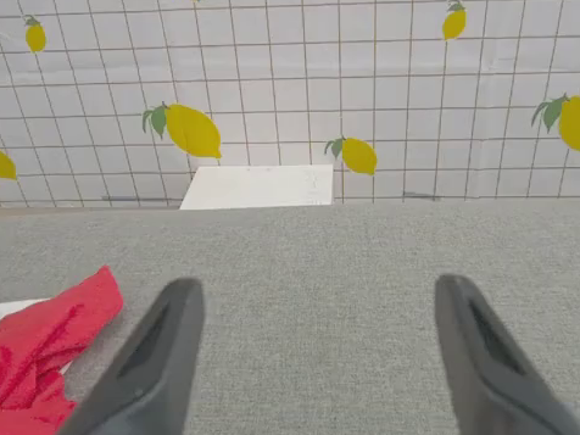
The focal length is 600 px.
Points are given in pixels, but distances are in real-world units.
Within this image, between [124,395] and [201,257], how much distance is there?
30.0 cm

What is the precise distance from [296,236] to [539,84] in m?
0.623

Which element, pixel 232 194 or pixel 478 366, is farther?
pixel 232 194

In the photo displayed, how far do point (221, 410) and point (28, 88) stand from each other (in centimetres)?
80.8

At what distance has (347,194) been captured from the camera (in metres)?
0.987

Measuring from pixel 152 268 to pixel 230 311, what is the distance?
73 millimetres

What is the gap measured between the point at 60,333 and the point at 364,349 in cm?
14.8

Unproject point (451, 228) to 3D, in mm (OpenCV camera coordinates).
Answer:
(107, 7, 392)

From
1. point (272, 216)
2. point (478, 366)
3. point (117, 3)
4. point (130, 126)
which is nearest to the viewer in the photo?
point (478, 366)

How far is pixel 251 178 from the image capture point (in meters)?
0.940

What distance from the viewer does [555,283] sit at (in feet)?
1.080

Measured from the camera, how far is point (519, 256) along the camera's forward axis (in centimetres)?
35.7

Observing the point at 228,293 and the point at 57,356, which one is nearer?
the point at 57,356

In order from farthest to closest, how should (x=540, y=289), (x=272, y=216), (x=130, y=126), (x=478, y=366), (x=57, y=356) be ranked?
(x=130, y=126), (x=272, y=216), (x=540, y=289), (x=57, y=356), (x=478, y=366)

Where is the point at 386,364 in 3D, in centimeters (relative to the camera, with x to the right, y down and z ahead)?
(4.7, 7.1, 28.2)

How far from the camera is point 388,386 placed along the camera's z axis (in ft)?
0.885

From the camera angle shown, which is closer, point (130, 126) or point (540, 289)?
point (540, 289)

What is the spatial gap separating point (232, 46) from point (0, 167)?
0.453 metres

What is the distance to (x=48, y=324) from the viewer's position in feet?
0.919

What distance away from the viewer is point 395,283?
33.8 centimetres

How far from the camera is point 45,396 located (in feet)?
0.845

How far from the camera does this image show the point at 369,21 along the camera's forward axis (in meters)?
0.836

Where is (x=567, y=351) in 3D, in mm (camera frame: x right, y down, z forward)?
(134, 64, 281)
